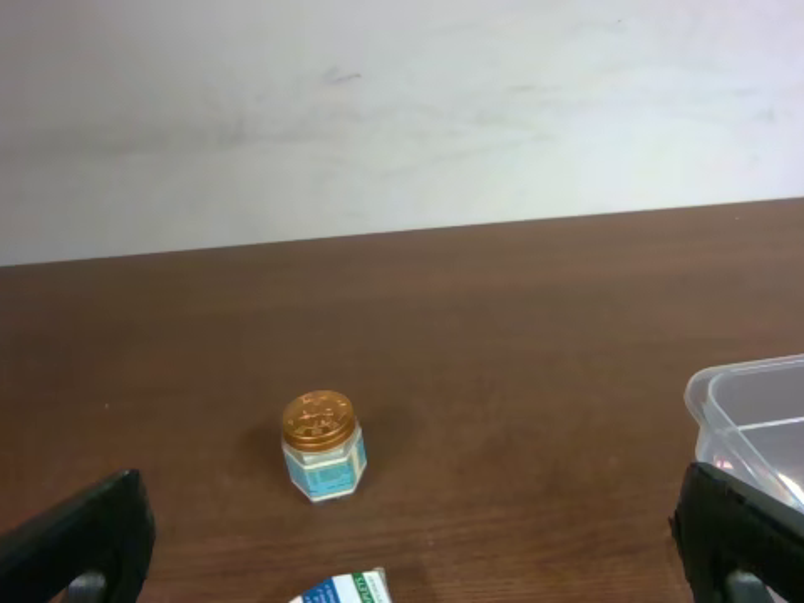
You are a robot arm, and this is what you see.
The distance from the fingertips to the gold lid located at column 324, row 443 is 7.6in.
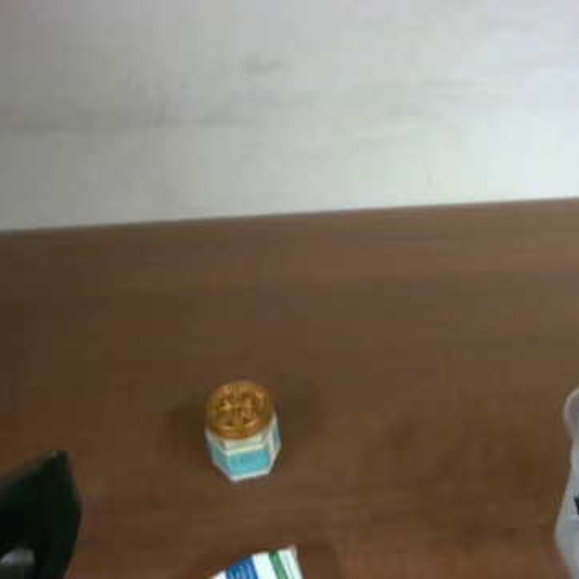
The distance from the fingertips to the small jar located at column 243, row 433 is 8.5in.
